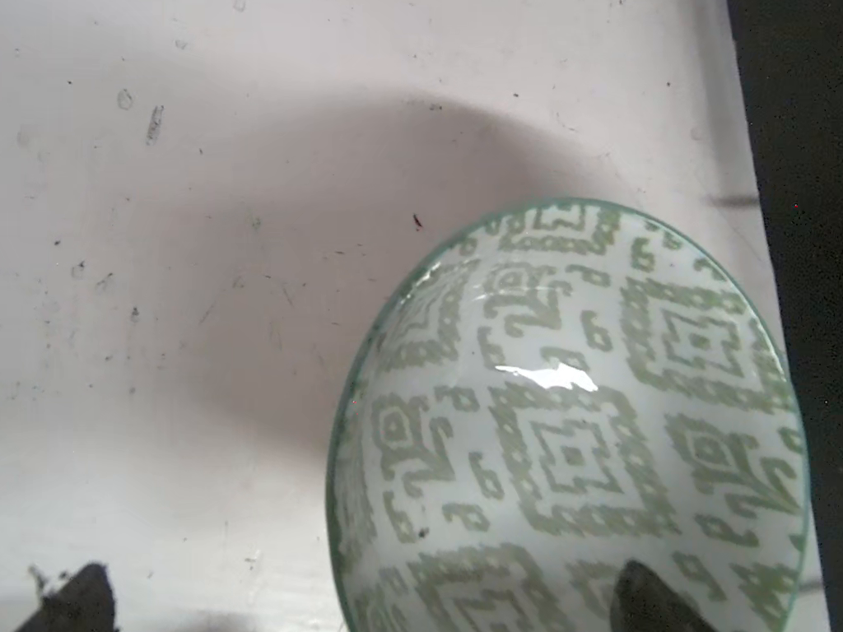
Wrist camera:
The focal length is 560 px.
Would the pale teal patterned bowl at pixel (569,429) need to be nudged right or left to be horizontally centred in the image?
Answer:
Left
Does a 0.056 m forward stroke of the gripper carry the fingertips past the pale teal patterned bowl at pixel (569,429)? Return a boolean.
Answer:
False
